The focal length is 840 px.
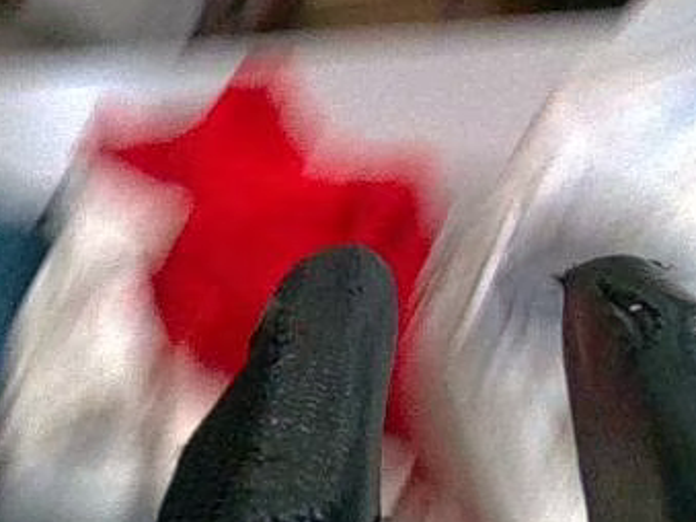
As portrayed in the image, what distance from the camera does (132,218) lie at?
0.342m

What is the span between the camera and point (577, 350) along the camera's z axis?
0.093 meters

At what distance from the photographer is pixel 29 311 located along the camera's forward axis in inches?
11.87

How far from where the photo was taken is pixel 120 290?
0.300 metres

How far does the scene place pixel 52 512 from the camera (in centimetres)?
25.8

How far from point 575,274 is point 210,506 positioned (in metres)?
0.053

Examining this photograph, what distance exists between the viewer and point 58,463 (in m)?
0.263

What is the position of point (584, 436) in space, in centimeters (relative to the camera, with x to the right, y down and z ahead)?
(2.5, 1.9, 8.9)

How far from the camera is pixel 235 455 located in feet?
0.209

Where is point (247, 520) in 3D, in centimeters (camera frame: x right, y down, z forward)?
(-0.7, 1.8, 5.9)

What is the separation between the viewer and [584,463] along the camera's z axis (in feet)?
0.292

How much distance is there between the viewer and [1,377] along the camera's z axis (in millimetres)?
306

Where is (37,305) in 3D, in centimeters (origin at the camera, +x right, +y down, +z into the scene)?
(-10.8, 1.5, 30.1)
